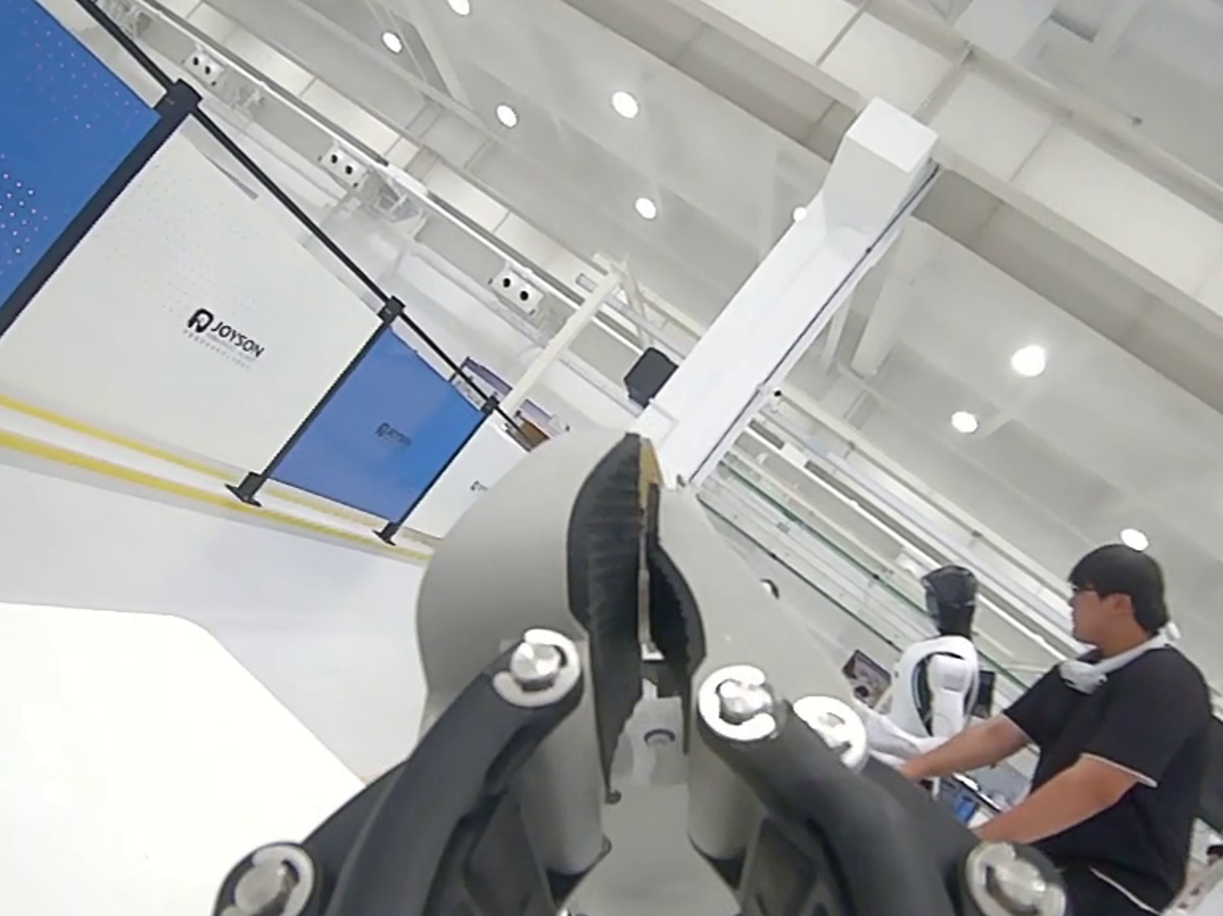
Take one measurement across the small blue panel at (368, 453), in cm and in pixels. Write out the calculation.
Actual size ~ 88.4 cm
Opposite edges: (331, 501), (435, 369)
Size in the image = sqrt((435 - 331)**2 + (501 - 369)**2) = 168 px
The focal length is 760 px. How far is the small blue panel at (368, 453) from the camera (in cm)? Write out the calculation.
Distance = focal length * actual size / size in the image = 760 * 88.4 / 168 = 399.9 cm
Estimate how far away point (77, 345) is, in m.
2.308
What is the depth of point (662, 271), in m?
6.325
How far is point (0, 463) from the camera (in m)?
1.992
